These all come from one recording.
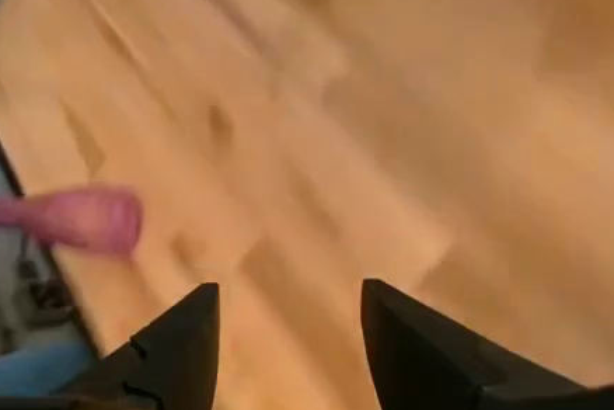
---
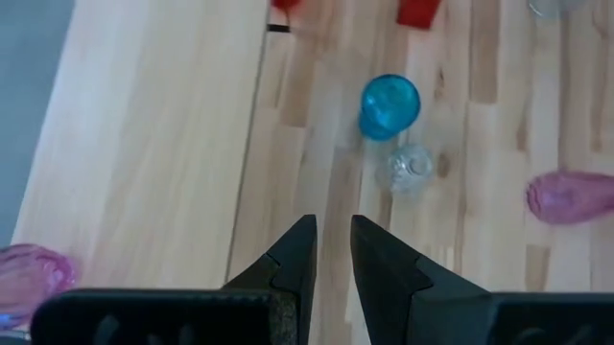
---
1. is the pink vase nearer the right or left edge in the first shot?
left
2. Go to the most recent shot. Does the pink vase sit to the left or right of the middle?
right
